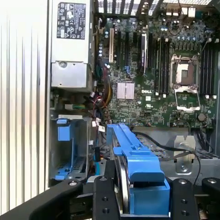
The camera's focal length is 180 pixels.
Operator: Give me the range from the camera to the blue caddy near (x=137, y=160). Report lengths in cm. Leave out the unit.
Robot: 10.7
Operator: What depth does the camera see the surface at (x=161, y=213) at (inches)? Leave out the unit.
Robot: 3.8
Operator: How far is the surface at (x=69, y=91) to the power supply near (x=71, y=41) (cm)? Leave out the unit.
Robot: 10.9
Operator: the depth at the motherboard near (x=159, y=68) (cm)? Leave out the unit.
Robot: 46.6
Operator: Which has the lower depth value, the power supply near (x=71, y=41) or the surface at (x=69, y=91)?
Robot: power supply near (x=71, y=41)
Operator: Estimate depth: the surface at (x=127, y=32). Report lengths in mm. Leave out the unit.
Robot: 463
